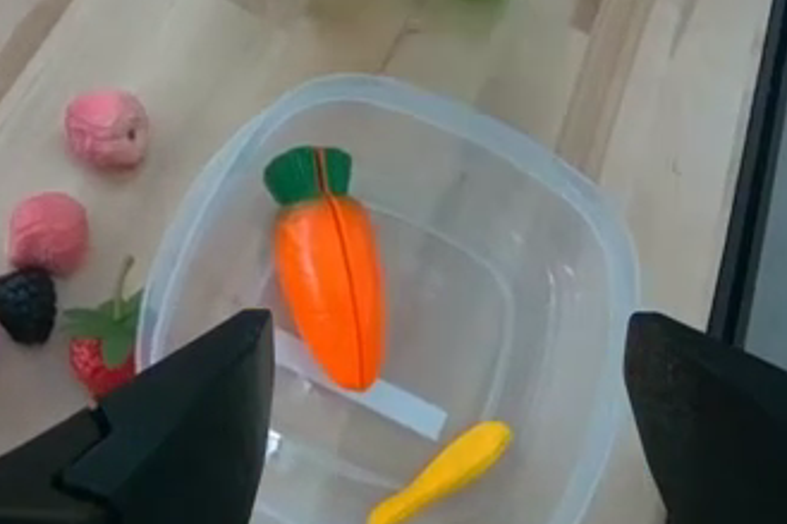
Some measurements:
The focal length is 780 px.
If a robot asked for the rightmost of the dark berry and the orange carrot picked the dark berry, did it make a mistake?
yes
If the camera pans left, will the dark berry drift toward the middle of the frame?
yes
